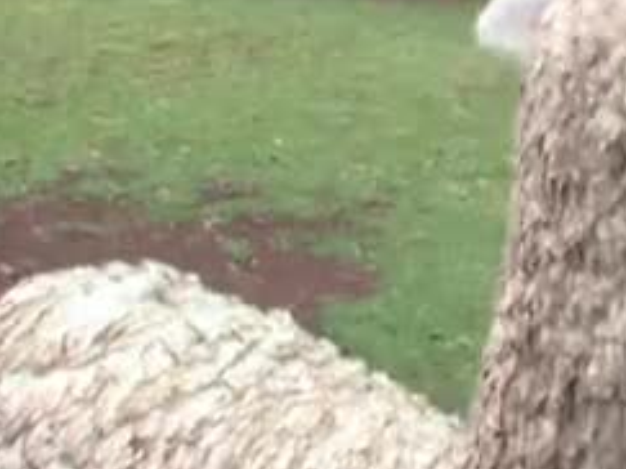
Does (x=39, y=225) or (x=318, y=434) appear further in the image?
(x=39, y=225)

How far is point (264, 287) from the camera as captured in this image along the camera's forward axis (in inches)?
259

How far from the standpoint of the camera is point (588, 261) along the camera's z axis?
209 cm

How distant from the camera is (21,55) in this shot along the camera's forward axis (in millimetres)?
9326

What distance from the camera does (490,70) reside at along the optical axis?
9.62m

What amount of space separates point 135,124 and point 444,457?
5918mm

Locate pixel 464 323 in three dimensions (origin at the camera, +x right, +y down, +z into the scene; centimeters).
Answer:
(39, 23, 631)

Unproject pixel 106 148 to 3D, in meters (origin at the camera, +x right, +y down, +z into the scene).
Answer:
(-0.65, -0.27, 7.95)

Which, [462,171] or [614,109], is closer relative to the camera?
[614,109]

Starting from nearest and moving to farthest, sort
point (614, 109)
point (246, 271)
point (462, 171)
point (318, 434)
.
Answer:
point (614, 109) → point (318, 434) → point (246, 271) → point (462, 171)

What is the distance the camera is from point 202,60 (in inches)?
372

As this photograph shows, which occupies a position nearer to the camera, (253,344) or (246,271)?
(253,344)

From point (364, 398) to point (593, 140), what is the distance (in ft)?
2.38

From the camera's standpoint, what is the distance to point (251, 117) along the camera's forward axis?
8.46m

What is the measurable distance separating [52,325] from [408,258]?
3.93m

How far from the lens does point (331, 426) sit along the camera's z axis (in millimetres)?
2650

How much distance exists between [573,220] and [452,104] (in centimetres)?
684

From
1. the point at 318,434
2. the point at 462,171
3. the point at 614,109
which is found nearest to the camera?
the point at 614,109

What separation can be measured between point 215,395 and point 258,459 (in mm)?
175

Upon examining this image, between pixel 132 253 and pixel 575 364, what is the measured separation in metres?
4.73

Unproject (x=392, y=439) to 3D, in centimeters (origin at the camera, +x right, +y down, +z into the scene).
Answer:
(8, 21, 257)

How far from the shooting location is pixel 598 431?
208 cm

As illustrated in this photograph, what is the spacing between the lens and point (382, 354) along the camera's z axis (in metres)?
6.01
